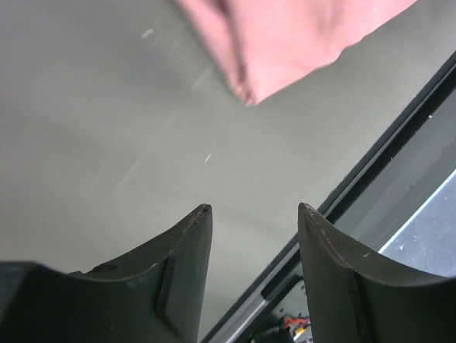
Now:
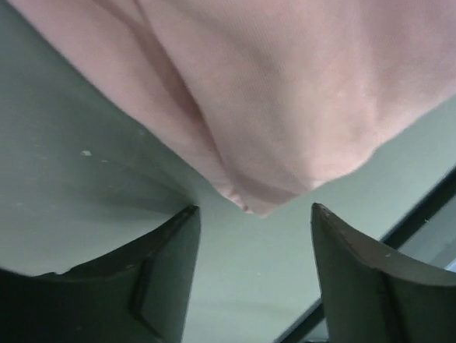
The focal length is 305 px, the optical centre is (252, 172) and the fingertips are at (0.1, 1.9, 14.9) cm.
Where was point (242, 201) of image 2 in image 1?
[244, 91]
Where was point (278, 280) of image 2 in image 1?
[271, 191]
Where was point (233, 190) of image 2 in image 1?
[239, 78]
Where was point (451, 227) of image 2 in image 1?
[413, 168]
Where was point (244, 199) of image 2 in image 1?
[246, 88]
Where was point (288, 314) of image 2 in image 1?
[279, 236]
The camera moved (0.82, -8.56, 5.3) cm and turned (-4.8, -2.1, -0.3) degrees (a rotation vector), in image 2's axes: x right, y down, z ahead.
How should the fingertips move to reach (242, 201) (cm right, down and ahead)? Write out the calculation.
In image 1: (244, 91)
Lens distortion: small
With the camera's turn undone = (244, 91) rotated by (4.8, 2.1, 0.3) degrees = (256, 63)
Parallax in y = 63 - 201 = -138 px
Pixels from centre = 63 - 172 = -109 px
Depth = (focal length × move down - pixels from centre × move ahead) / parallax = (305 × (-8.56) - (-109) × 5.3) / (-138) = (-2610.8 - (-577.7)) / (-138) = -2033.1 / (-138) = 14.7 cm
Right of the camera = (x - centre x) × depth / focal length = (242 - 252) × 14.7 / 305 = -0.5 cm
Down from the camera = (y - centre y) × depth / focal length = (201 - 172) × 14.7 / 305 = 1.4 cm
From the fingertips = (right, down, depth) - fingertips = (-0.5, 1.4, 14.7) - (0.1, 1.9, 14.9) = (-0.6, -0.5, -0.2) cm
If I closed now, would that point be between the fingertips? yes
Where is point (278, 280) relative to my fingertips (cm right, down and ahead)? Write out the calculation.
In image 1: (271, 191)
Lens distortion: small
With the camera's turn undone = (271, 191) rotated by (4.8, 2.1, 0.3) degrees = (282, 166)
Parallax in y = 166 - 280 = -114 px
Pixels from centre = 166 - 172 = -6 px
Depth = (focal length × move down - pixels from centre × move ahead) / parallax = (305 × (-8.56) - (-6) × 5.3) / (-114) = (-2610.8 - (-31.8)) / (-114) = -2579 / (-114) = 22.6 cm
Right of the camera = (x - centre x) × depth / focal length = (278 - 252) × 22.6 / 305 = 1.9 cm
Down from the camera = (y - centre y) × depth / focal length = (280 - 172) × 22.6 / 305 = 8.0 cm
From the fingertips = (right, down, depth) - fingertips = (1.9, 8.0, 22.6) - (0.1, 1.9, 14.9) = (1.8, 6.1, 7.7) cm
If I closed now, would that point be between the fingertips? no
